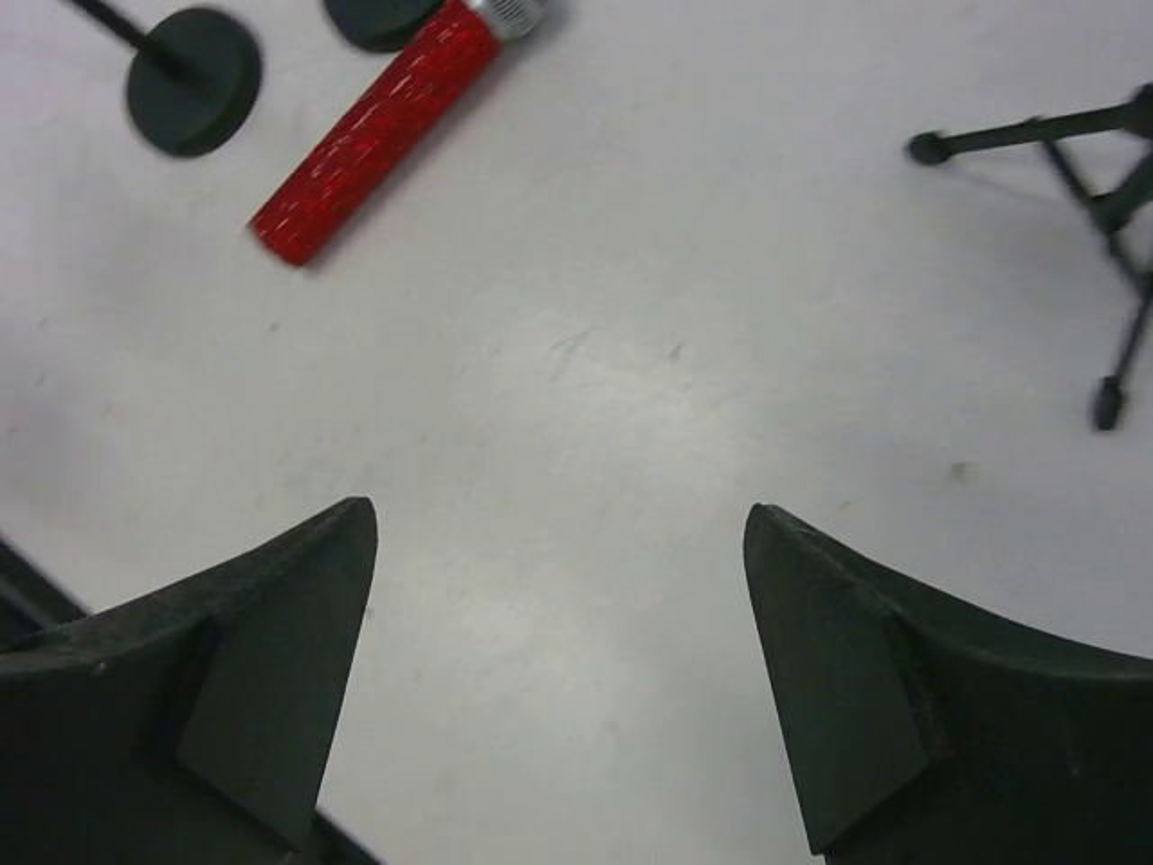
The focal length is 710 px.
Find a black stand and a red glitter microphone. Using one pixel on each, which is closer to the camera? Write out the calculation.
Black stand: pixel (1110, 211), depth ~ 29.5 cm
Red glitter microphone: pixel (462, 36), depth ~ 39.3 cm
Compare the depths: 29.5 < 39.3
Answer: black stand
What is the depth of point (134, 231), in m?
0.495
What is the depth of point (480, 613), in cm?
37.9
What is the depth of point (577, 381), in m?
0.382
